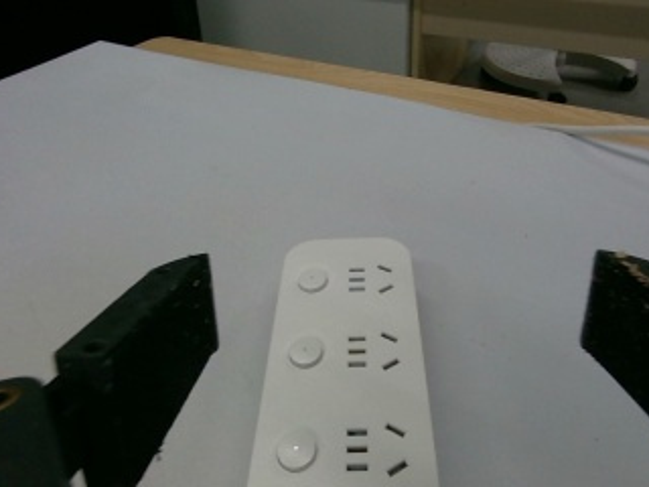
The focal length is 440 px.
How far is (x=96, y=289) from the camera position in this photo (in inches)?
10.77

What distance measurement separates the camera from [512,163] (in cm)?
32.8

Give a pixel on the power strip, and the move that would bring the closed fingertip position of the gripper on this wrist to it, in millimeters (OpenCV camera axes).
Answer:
[347, 366], offset (-7, 45, 72)

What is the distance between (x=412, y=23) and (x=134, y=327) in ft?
4.582

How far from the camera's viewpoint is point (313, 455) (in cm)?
15.7

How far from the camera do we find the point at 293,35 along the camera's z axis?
1486 millimetres

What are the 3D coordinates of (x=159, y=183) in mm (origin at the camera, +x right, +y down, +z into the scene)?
(-128, -47, 352)

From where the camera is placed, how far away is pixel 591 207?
28.3 centimetres

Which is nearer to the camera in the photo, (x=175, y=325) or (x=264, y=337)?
(x=175, y=325)

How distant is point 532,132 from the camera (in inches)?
14.02

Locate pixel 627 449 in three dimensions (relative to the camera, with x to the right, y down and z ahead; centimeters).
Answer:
(12.6, 8.6, 17.3)

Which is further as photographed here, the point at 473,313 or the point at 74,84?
the point at 74,84

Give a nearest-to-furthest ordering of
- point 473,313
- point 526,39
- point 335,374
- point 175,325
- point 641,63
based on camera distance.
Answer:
point 175,325
point 335,374
point 473,313
point 526,39
point 641,63

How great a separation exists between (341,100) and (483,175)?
0.175m

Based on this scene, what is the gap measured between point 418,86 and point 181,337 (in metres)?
0.447

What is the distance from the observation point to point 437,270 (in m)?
0.257

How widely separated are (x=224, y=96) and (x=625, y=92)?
1629mm

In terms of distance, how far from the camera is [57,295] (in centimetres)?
27.3
